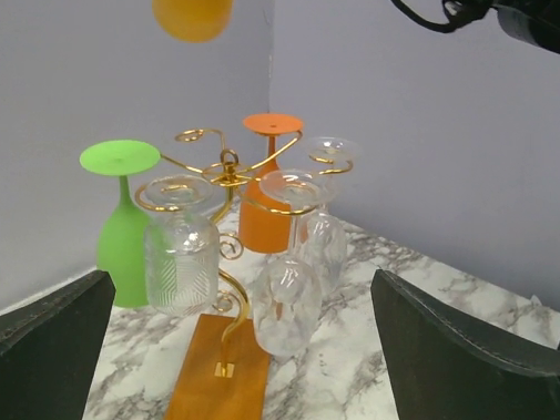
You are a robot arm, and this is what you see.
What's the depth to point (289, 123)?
roughly 21 inches
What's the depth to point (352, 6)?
roughly 34 inches
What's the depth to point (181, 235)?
roughly 14 inches
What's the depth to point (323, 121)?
roughly 40 inches
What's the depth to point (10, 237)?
roughly 27 inches
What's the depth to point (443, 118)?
roughly 33 inches
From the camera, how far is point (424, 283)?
roughly 33 inches
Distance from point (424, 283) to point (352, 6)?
roughly 22 inches
